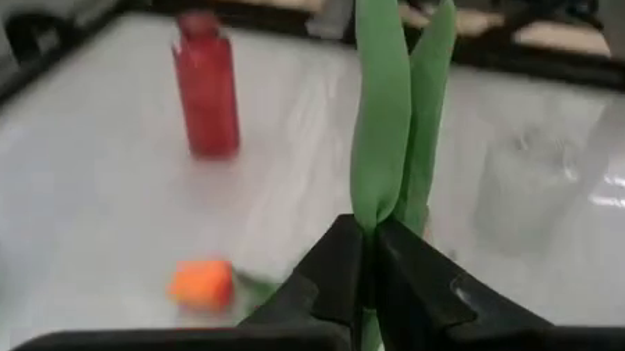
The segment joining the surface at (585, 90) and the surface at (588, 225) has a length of 25 centimetres.
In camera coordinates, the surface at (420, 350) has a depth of 7 centimetres.
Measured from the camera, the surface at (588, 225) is 40 centimetres away.
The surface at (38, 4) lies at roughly 246 centimetres from the camera.
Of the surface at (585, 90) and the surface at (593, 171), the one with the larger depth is the surface at (585, 90).
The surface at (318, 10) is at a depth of 66 centimetres.
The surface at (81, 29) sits 58 centimetres from the camera.
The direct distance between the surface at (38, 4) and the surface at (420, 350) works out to 299 centimetres.
